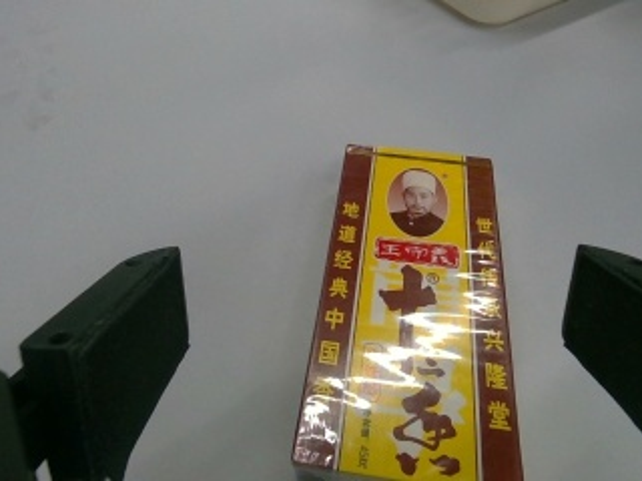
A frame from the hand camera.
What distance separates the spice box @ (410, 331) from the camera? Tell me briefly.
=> The depth is 5.1 inches.
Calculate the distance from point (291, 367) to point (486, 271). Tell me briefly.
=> About 2.8 inches, straight-line.
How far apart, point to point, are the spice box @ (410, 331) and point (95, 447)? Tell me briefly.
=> ~3.5 inches
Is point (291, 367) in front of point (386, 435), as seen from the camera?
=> No.
